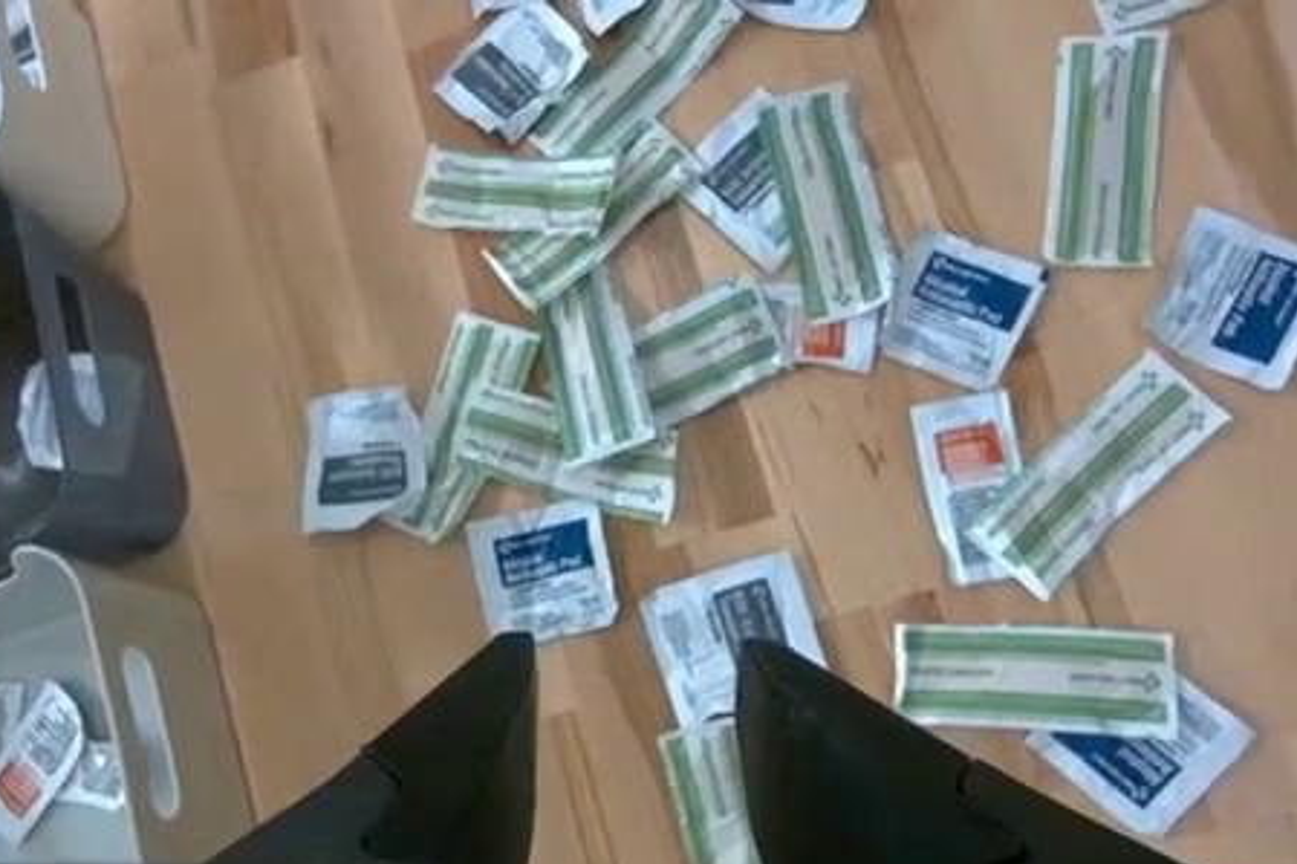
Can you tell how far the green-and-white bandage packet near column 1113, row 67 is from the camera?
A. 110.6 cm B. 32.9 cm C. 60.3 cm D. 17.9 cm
B
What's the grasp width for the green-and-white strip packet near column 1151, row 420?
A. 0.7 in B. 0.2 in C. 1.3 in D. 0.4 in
C
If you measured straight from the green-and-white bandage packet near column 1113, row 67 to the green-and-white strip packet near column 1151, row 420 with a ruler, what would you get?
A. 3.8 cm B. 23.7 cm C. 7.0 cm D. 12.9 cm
D
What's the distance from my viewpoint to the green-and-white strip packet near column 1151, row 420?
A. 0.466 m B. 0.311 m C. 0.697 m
B
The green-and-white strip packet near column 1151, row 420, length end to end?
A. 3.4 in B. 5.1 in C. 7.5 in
A
